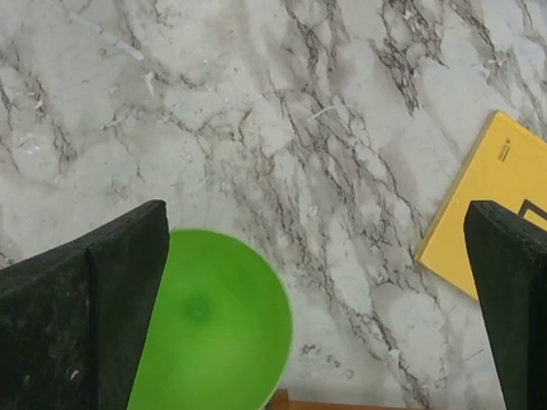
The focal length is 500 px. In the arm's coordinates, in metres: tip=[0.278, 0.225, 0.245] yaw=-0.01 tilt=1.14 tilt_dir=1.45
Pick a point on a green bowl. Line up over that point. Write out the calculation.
Green bowl: pixel (215, 358)
Where the gripper would land: (250, 248)
Error right in the picture ≈ -0.023 m
Error up in the picture ≈ -0.061 m
Picture right, in the arm's axes = (cos(yaw), sin(yaw)) = (cos(-0.01), sin(-0.01)) = (1.000, -0.010)
Picture up, in the arm's axes = (-sin(yaw), cos(yaw)) = (0.010, 1.000)
Move = error right · picture right + error up · picture up = -0.023 · (1.000, -0.010) + (-0.061) · (0.010, 1.000) = (-0.024, -0.061) m
New position = tip + move = (0.278, 0.225) + (-0.024, -0.061) = (0.254, 0.164) m
Distance to move = √((-0.024)² + (-0.061)²) = 0.066 m
Lined up already (within 0.02 m)? 0.066 ≥ 0.02, so no
